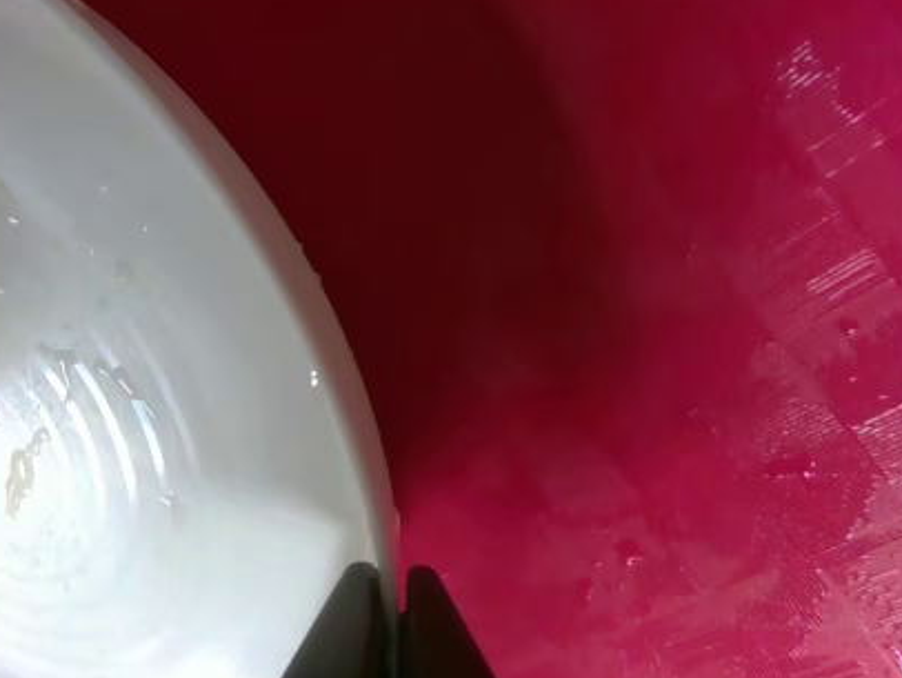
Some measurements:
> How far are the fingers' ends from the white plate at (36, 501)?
That's about 8.1 cm.
